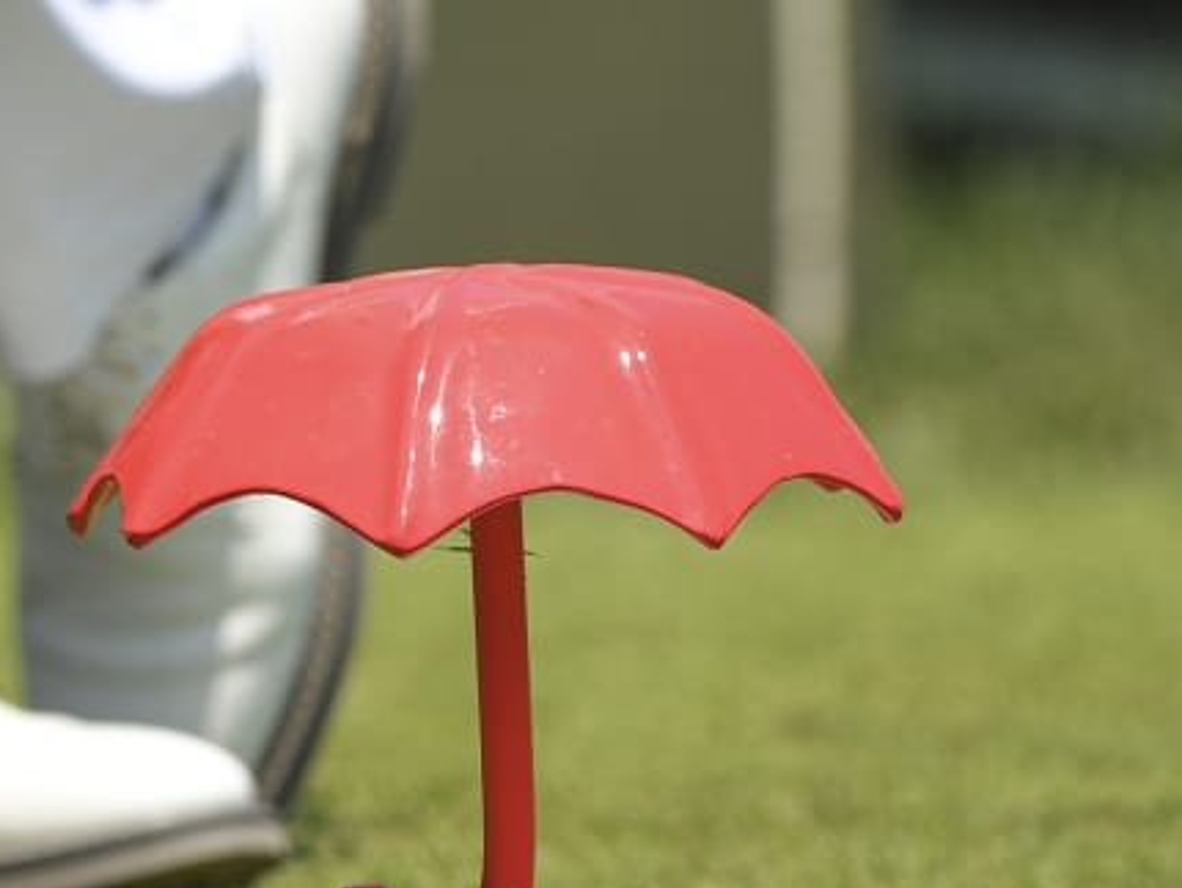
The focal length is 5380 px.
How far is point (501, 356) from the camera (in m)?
1.416
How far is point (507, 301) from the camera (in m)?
1.432
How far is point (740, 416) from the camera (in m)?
1.420
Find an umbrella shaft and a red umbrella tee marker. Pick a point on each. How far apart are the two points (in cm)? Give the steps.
Umbrella shaft: pixel (507, 716), depth ≈ 147.3 cm
Red umbrella tee marker: pixel (471, 449), depth ≈ 140.0 cm
Gap in the image plane ≈ 7.2 cm
Depth gap = 147.3 - 140.0 = 7.3 cm
Total distance = sqrt(gap in the image plane^2 + depth gap^2) = sqrt(7.2^2 + 7.3^2) = 10.3 cm
